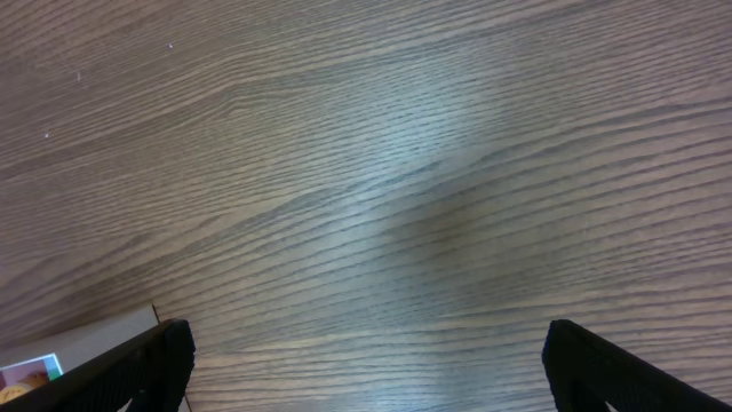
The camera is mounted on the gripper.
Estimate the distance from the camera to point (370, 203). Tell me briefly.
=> Roughly 294 millimeters from the viewpoint.
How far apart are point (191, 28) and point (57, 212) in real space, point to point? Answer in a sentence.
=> They're about 214 millimeters apart.
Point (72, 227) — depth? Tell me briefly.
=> Looks like 343 millimeters.
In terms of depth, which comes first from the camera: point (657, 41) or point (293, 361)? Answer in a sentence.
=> Pretty sure it's point (657, 41).
